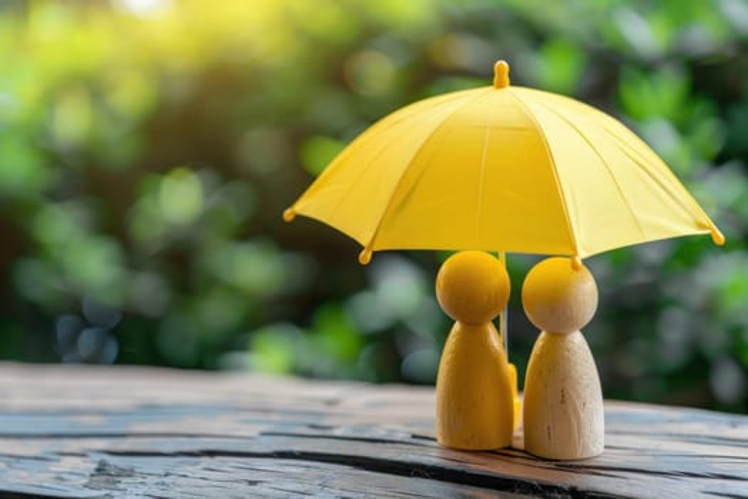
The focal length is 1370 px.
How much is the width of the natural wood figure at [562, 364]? 2.1 cm
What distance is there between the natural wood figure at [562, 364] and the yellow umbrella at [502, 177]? 7.0 cm
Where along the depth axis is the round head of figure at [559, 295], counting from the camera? 43.3 cm
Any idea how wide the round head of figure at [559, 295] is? 2.4 cm
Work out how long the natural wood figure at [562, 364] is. 6.4 cm
